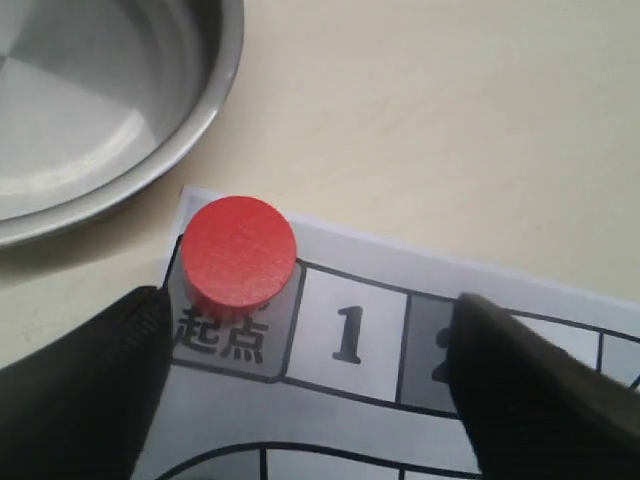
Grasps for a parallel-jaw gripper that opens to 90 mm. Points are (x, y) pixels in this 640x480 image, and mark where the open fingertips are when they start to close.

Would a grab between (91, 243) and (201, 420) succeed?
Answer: No

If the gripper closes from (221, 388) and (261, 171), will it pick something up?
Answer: Yes

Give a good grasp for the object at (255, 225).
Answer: [[154, 249], [310, 288]]

